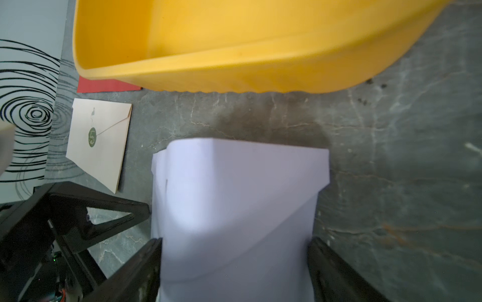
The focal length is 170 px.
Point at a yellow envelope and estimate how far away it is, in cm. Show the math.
Position in the image: (101, 118)
Edges: (92, 175), (102, 100)
Size in pixels = sqrt((102 - 92)^2 + (175 - 100)^2) = 76 px
Real size: about 11.1 cm
Distance from the camera = focal length * real size / size in pixels = 170 * 11.1 / 76 = 24.8 cm
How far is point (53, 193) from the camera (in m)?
0.15
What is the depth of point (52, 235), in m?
0.16
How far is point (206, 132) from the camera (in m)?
0.14
